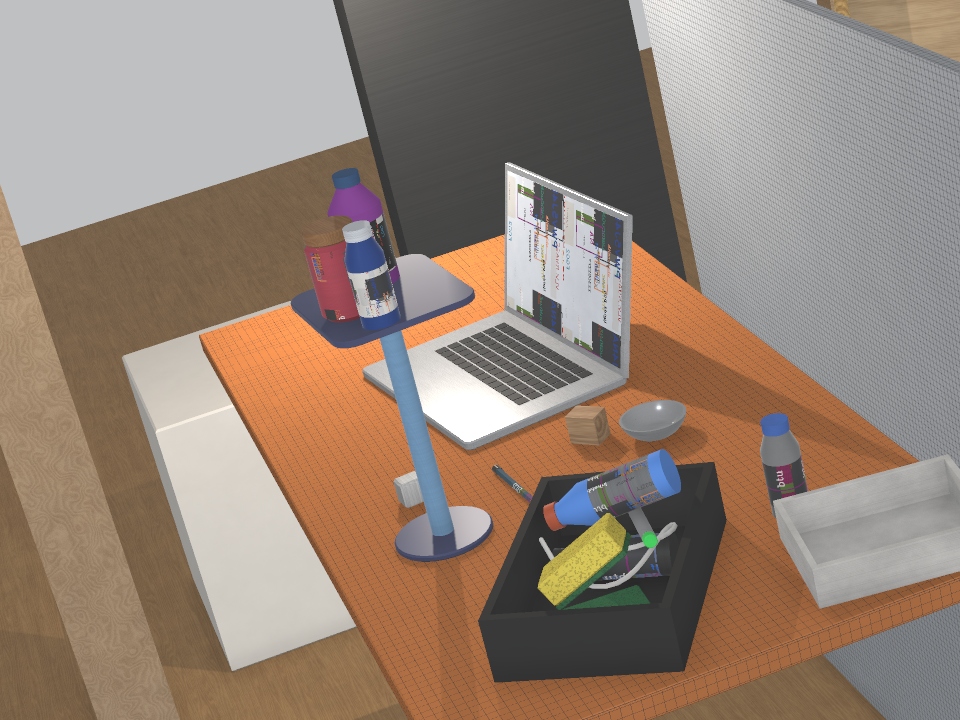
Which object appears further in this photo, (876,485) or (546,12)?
(546,12)

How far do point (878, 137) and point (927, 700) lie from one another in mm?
929

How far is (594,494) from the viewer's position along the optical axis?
2367mm

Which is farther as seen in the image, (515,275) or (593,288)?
(515,275)

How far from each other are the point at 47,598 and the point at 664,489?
2.375m

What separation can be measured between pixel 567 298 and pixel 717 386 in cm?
27.9

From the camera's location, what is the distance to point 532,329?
3032mm

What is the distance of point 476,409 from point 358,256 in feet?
1.830

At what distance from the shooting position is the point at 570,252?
2910 millimetres

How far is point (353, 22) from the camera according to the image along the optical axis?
3.477 m

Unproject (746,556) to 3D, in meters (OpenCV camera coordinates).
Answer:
(0.287, 0.212, 2.356)

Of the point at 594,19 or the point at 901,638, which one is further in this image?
the point at 594,19

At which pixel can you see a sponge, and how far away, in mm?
(584, 561), 2204 mm

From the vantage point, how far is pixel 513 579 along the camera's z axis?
90.64 inches

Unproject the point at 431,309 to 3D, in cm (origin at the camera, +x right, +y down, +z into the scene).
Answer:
(-5.2, -5.5, 236.5)

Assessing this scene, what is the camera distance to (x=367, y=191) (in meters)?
2.437

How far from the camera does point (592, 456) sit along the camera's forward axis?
104.70 inches

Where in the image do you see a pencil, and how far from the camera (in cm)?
(512, 483), 262.3 cm

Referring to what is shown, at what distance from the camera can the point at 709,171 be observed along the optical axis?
3.348 m
